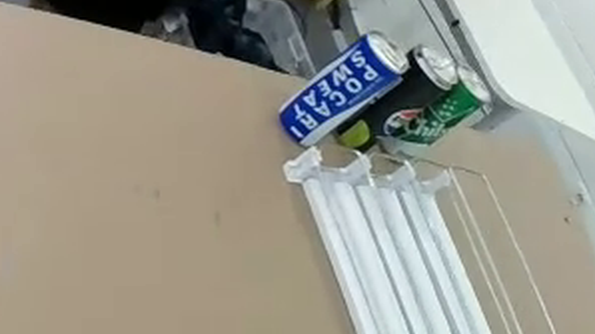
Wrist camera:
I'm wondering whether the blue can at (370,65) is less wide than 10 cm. Yes
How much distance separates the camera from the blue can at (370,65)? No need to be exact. 64 cm
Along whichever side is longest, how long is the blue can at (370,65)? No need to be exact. 14 cm
